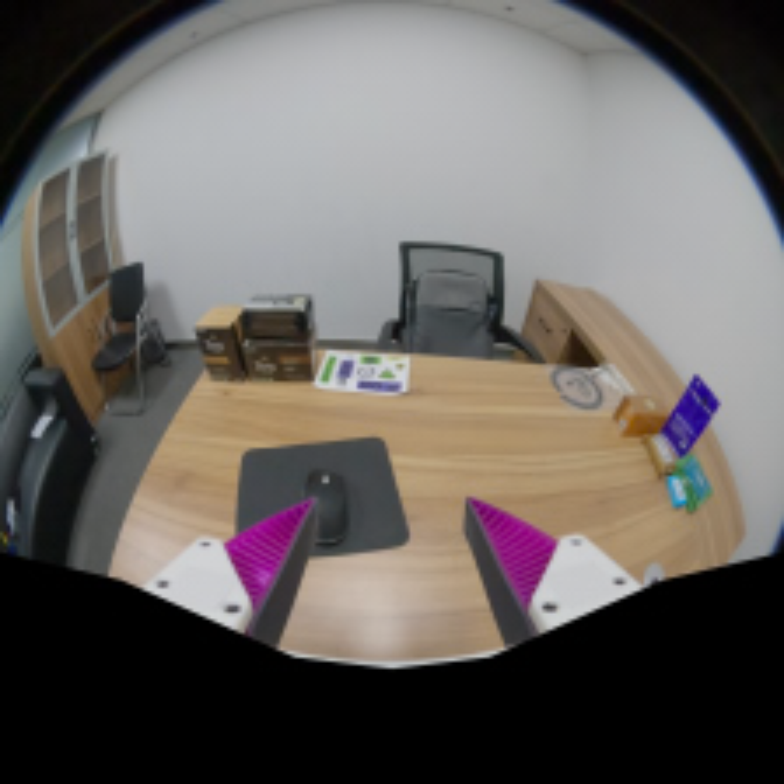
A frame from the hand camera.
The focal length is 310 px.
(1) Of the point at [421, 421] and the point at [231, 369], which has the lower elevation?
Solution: The point at [421, 421] is lower.
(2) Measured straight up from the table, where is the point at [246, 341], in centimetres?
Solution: Its height is 10.0 cm.
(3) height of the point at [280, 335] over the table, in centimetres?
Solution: Its height is 11.2 cm.
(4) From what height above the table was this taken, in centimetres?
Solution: It's 42.2 cm up.
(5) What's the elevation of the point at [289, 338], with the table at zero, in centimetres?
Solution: It's 10.6 cm up.
